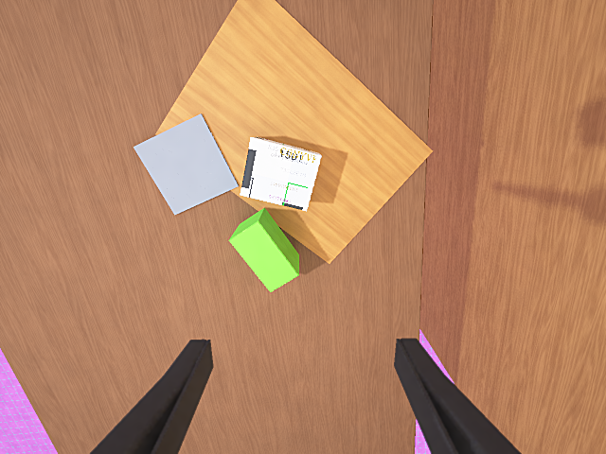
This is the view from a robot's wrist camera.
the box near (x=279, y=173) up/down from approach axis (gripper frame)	4.7 centimeters up
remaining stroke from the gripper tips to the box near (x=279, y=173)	24.0 centimeters
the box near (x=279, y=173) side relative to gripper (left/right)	left
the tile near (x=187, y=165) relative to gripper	15.5 centimeters to the left, 5.5 centimeters up, 29.0 centimeters forward
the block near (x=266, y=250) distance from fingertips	24.1 centimeters
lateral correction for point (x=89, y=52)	25.7 centimeters to the left
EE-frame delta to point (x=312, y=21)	1.2 centimeters to the right, 22.0 centimeters up, 29.1 centimeters forward
